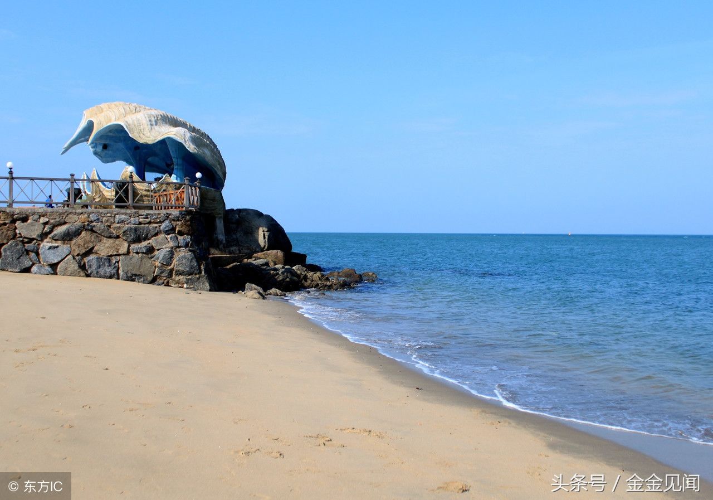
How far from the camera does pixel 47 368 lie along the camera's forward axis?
6.45m

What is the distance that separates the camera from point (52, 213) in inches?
625

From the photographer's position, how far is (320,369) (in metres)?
8.59

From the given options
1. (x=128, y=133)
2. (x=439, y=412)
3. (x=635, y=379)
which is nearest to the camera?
(x=439, y=412)

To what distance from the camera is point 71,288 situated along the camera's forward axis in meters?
12.8

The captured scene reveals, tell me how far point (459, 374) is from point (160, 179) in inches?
752

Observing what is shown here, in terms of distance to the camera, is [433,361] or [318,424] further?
[433,361]

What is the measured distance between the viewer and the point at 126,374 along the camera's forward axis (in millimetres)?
6656

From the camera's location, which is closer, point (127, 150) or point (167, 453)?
point (167, 453)

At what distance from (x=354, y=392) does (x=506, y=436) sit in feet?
6.79

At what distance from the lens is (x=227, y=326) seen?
11094 mm

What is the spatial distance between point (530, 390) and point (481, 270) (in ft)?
99.4

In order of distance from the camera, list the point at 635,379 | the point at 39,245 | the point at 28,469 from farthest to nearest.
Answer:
the point at 39,245 > the point at 635,379 > the point at 28,469

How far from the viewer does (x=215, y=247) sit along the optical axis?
23.6 m

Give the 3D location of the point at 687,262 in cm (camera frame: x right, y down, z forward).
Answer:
(3152, 122, 5334)

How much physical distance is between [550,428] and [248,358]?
444 centimetres

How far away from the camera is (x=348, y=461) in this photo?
495cm

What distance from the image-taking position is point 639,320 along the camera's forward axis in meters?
17.0

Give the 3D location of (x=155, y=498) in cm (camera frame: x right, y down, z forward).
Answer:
(-143, 175, 397)

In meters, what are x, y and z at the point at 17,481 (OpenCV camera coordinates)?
(-2.41, 1.64, 3.98)

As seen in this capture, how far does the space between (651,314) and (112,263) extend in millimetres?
16945

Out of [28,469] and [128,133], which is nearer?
[28,469]

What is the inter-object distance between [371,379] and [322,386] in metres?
1.12
